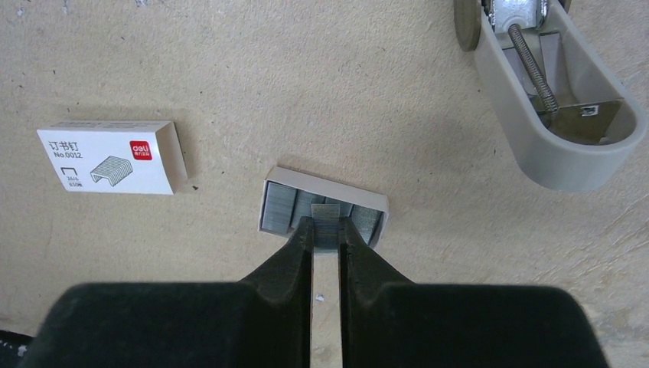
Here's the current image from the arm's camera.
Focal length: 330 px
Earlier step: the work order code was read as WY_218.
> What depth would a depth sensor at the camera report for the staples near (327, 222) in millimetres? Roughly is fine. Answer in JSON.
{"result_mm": 148}
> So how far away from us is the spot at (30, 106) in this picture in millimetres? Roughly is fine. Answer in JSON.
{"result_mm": 153}
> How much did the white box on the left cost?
Can't tell from the photo.
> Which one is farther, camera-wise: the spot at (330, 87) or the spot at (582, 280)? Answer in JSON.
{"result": "spot at (582, 280)"}
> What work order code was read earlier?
The work order code read earlier was WY_218.
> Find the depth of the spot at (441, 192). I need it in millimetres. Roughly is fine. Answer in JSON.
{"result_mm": 153}
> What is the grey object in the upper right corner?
Looks like an opened stapler.
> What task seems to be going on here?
The gripper seems to be handling a strip of staples at an open box, perhaps to load a stapler.
